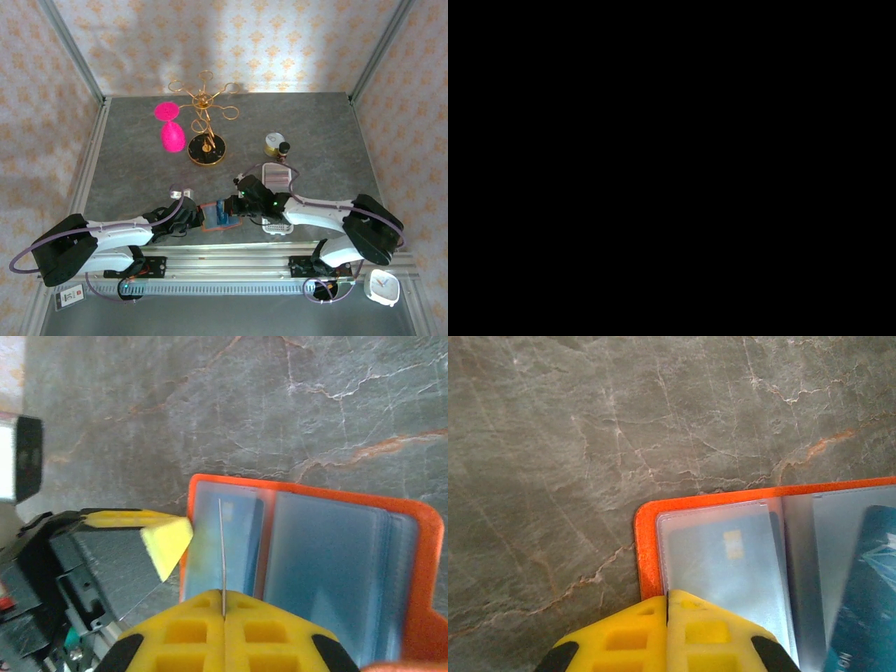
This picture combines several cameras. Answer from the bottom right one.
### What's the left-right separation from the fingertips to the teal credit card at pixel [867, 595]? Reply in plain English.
Estimate: 65 mm to the right.

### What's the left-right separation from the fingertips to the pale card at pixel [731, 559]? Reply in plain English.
Estimate: 23 mm to the right.

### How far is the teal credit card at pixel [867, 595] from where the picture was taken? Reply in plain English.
Around 91 mm.

